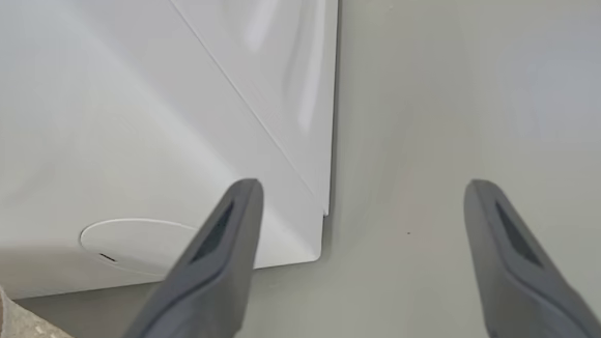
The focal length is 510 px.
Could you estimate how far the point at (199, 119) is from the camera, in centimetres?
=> 26.5 centimetres
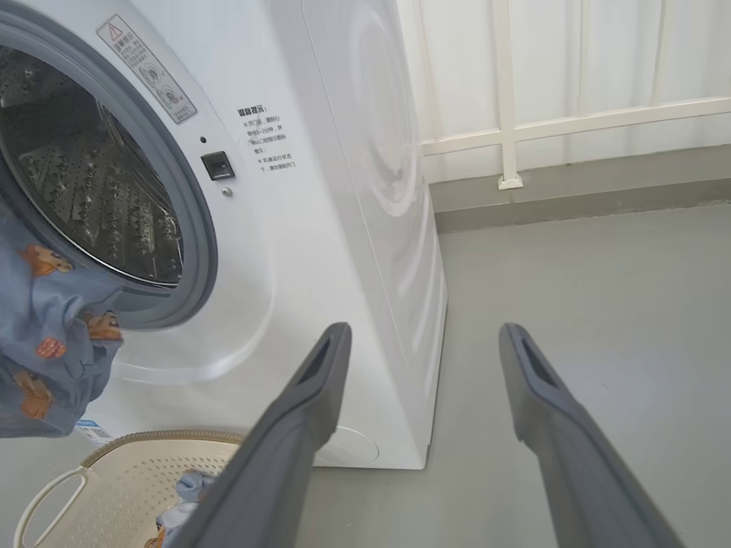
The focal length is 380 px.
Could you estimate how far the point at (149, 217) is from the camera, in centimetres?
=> 55.6 centimetres
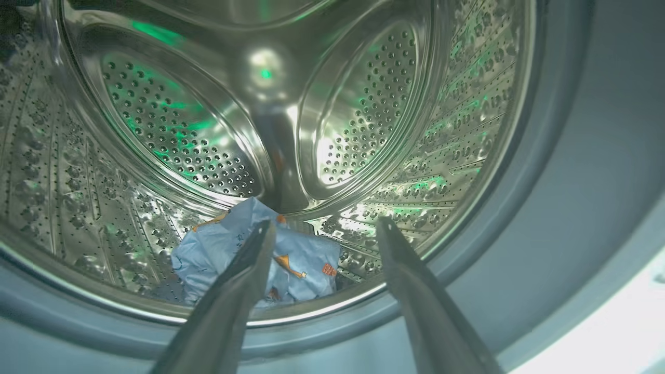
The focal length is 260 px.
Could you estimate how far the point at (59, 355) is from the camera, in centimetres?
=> 13.4 centimetres
